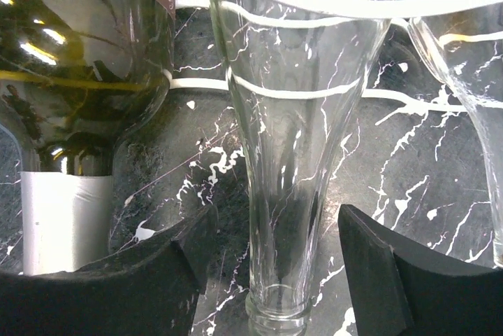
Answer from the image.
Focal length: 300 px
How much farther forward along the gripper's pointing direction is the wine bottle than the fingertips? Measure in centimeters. 1 cm
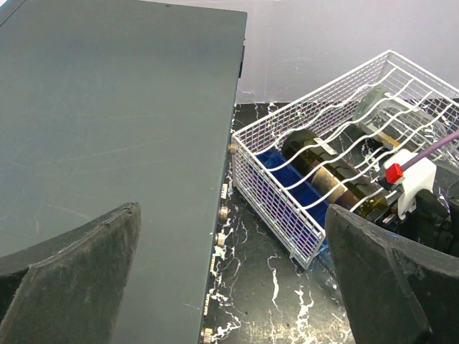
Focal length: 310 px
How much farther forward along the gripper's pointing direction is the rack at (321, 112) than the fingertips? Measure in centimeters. 34 cm
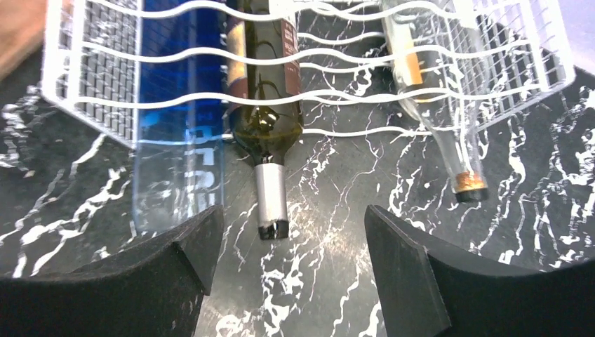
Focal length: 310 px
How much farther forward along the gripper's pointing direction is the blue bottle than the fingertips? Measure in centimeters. 13 cm
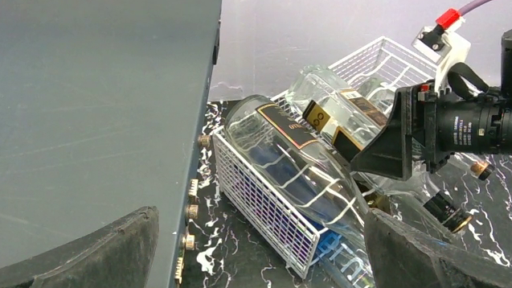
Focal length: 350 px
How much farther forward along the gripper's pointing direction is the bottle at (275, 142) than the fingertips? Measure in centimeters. 22 cm
